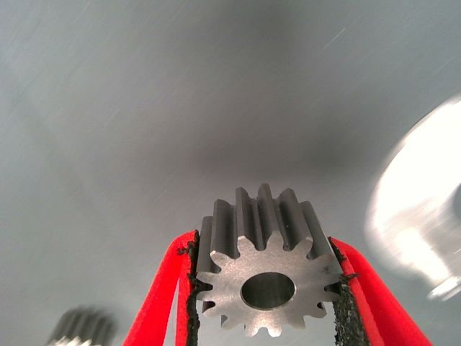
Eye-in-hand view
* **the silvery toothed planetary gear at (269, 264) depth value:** 7.3 centimetres
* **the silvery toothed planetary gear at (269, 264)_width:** 3.8 centimetres
